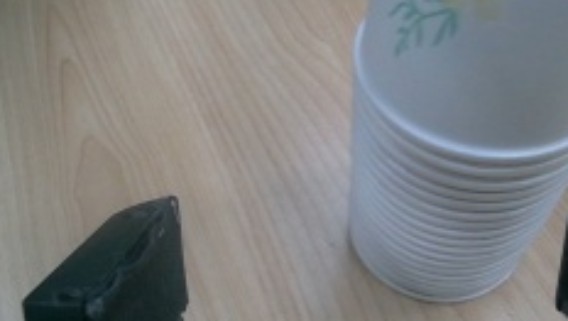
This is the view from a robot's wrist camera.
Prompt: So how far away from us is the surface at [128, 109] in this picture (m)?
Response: 0.274 metres from the camera.

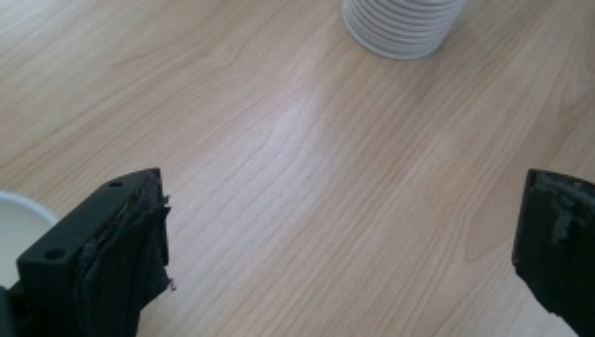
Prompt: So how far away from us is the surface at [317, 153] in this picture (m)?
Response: 0.252 metres from the camera.

